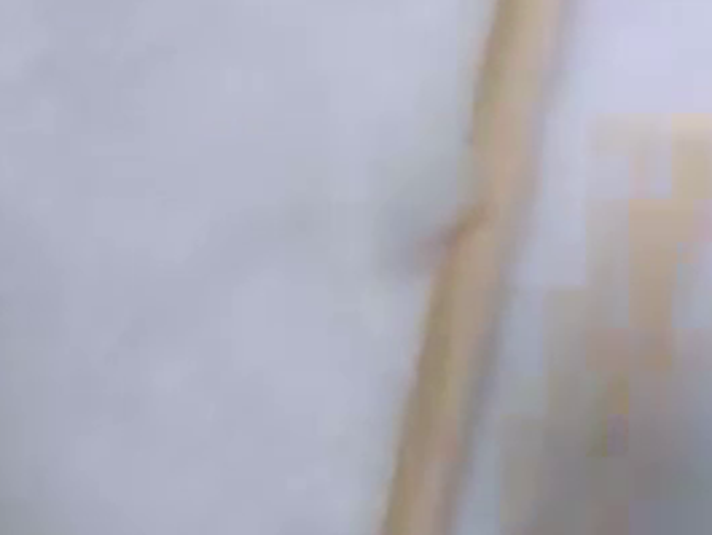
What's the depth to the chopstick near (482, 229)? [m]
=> 0.121 metres.
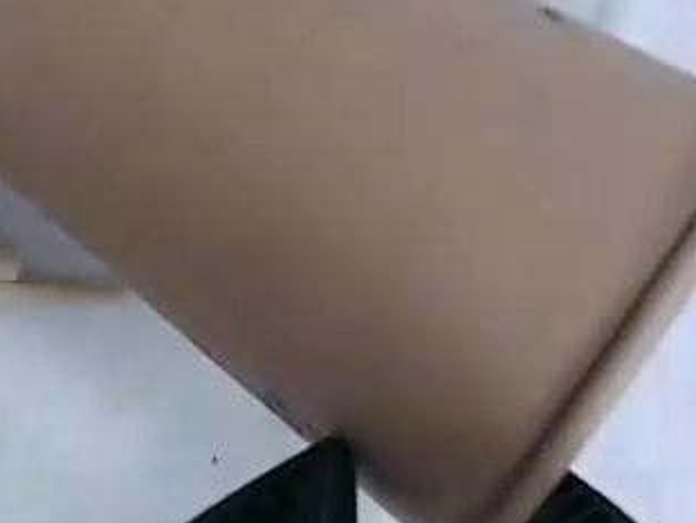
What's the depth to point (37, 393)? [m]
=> 0.185 metres.
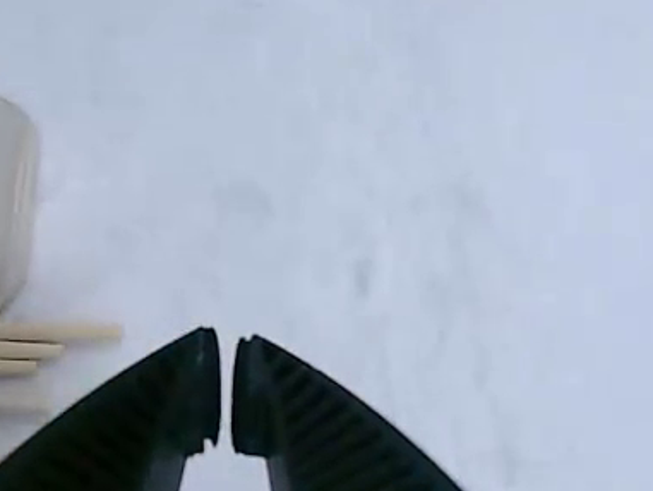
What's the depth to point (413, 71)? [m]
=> 0.259 metres.
